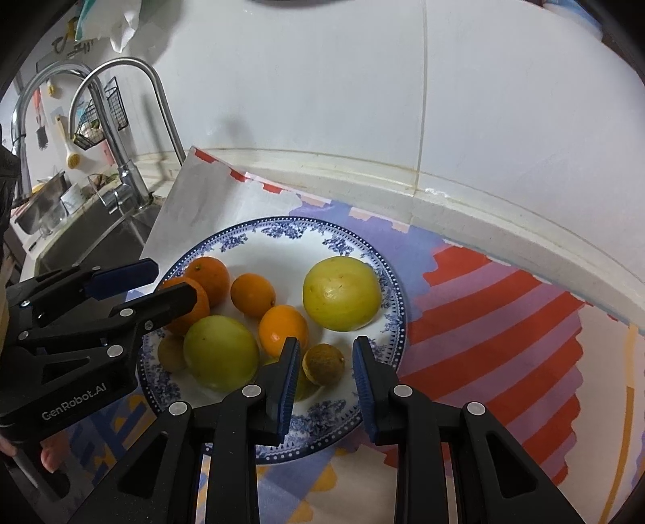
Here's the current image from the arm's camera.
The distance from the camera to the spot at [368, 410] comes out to 7 centimetres.
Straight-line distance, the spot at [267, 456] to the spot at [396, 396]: 9 centimetres.
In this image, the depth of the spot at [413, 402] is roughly 7 centimetres.
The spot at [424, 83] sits 14 centimetres from the camera.
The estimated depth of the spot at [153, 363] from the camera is 15 centimetres.
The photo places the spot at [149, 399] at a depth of 13 centimetres.
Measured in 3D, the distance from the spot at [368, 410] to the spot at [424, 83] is 21 centimetres.
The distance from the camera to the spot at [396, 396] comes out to 7 centimetres.
